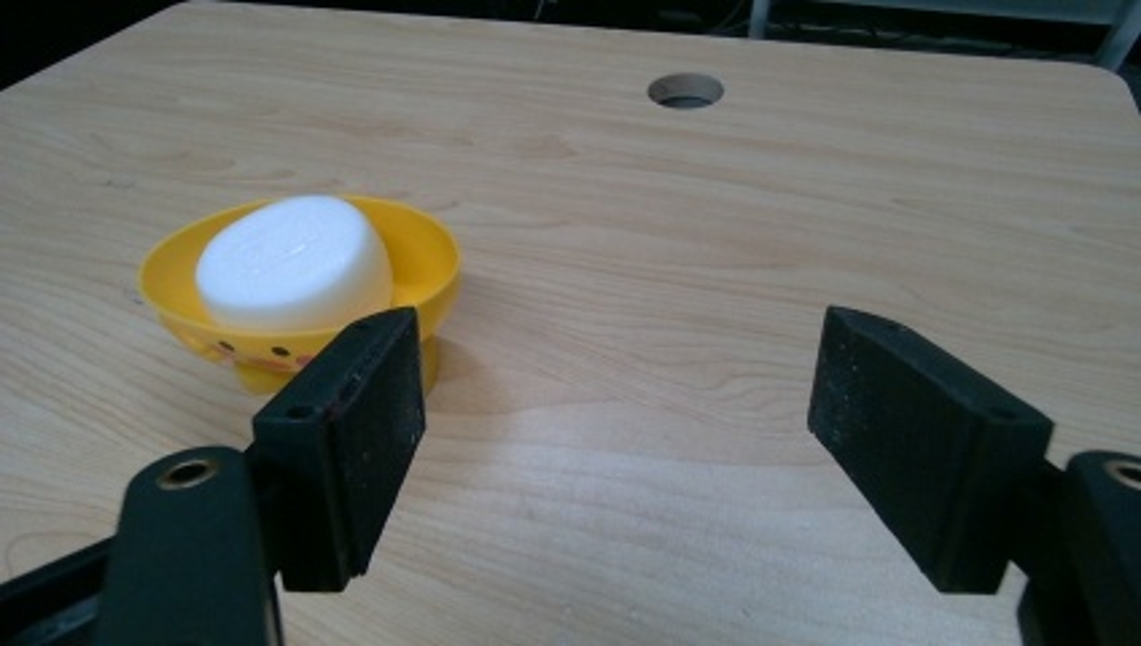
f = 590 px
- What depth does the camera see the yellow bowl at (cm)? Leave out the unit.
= 20.0
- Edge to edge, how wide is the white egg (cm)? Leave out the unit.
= 6.5
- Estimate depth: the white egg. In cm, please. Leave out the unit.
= 20.3
